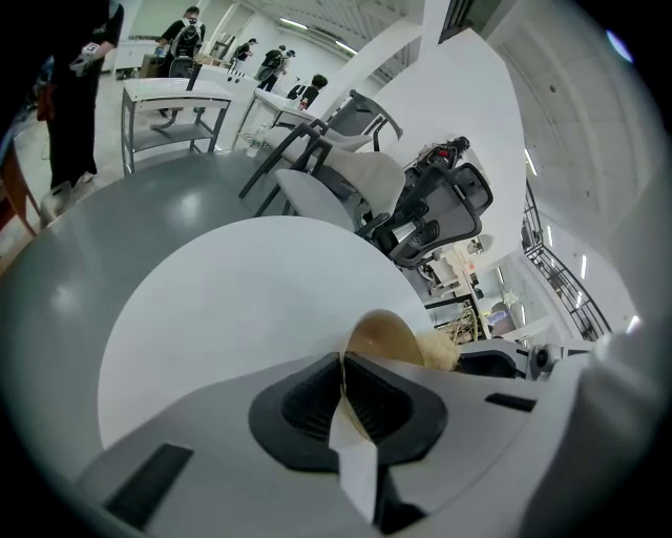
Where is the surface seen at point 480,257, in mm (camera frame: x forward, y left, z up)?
(2644, -2946, 278)

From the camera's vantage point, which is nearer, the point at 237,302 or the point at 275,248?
the point at 237,302

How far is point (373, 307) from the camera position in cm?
22.3

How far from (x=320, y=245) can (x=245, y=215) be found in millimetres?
943

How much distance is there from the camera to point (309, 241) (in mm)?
198

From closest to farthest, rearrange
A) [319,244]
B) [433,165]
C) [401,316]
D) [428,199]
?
[319,244], [401,316], [433,165], [428,199]

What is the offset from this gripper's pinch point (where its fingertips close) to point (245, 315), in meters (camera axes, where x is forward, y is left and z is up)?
(0.005, 0.083, 0.017)

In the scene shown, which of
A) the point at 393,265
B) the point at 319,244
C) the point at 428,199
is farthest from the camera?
the point at 428,199

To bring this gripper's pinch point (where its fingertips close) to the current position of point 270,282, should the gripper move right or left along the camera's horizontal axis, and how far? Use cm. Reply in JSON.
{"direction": "left", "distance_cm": 7.2}

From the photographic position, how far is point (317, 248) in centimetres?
20.2

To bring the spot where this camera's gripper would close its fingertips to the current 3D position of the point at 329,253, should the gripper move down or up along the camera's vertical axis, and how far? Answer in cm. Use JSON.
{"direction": "up", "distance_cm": 7.7}

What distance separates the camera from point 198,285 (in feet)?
0.329

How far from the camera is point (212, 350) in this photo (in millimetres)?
89

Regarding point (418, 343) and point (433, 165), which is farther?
point (433, 165)

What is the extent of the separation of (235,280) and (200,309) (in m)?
0.038

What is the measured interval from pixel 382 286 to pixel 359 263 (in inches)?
2.30

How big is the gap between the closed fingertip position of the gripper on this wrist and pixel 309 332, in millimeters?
51

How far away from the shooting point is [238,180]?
0.967 meters

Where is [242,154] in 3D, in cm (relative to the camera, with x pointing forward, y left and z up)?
(109.7, 85.4, 103.5)

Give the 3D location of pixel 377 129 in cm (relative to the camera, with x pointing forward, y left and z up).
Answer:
(124.3, -38.9, 140.6)

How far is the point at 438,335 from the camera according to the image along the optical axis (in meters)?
0.144

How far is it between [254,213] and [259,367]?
1.073 m

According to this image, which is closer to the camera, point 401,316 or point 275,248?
point 275,248

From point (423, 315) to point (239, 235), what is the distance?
0.364m

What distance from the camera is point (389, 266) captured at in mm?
309

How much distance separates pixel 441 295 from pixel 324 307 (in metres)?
3.495

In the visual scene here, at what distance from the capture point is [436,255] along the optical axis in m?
1.214
